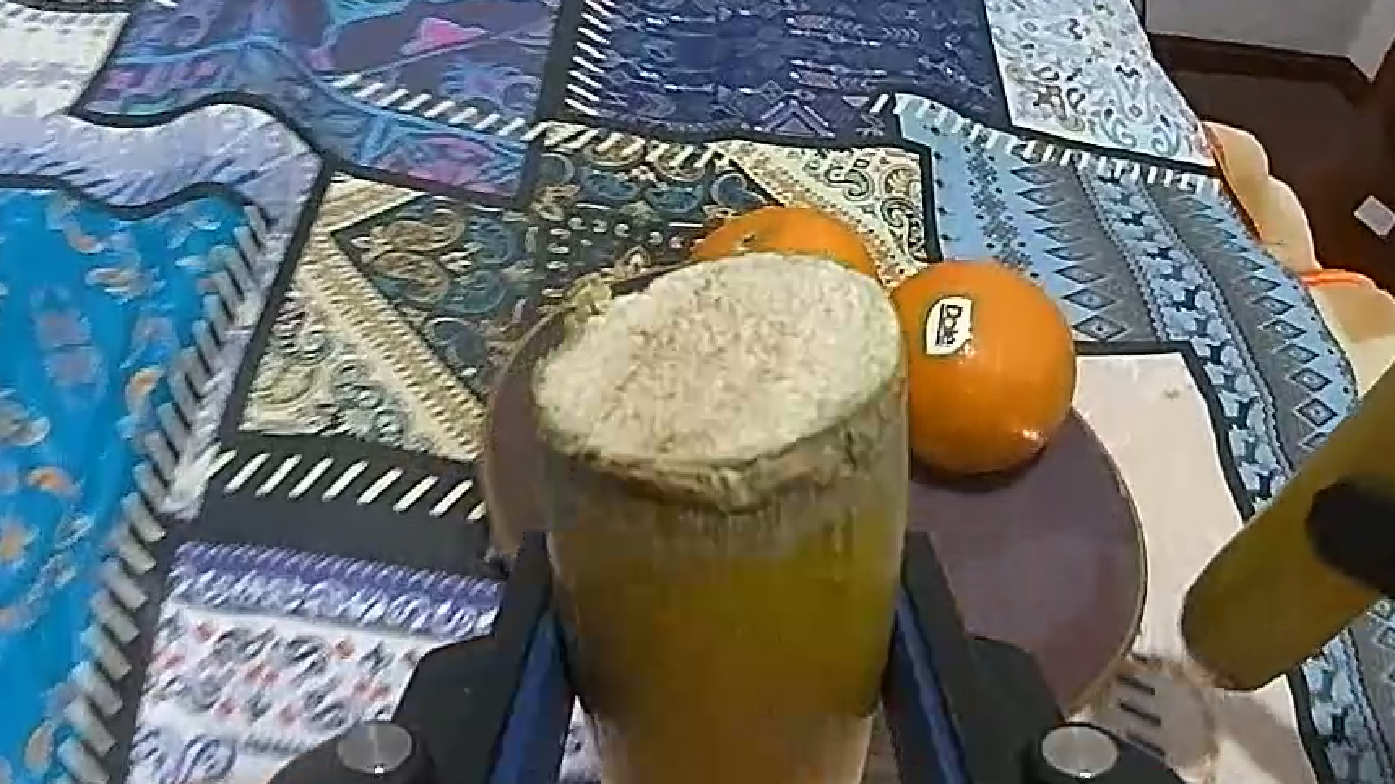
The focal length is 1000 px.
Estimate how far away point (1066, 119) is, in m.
0.48
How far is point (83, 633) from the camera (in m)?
0.20
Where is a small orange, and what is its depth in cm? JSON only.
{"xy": [988, 348], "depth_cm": 28.2}
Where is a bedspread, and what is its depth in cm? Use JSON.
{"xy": [41, 442], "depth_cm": 23.6}
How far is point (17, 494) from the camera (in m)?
0.22
